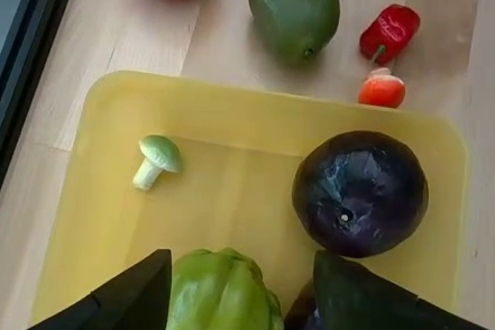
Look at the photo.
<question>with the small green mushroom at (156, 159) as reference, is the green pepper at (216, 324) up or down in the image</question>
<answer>Down.</answer>
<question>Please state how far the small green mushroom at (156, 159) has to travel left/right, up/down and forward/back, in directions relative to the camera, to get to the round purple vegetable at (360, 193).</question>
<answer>11 centimeters to the right; 2 centimeters down; 5 centimeters back.</answer>
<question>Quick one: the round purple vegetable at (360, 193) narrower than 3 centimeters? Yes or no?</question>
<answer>No.</answer>
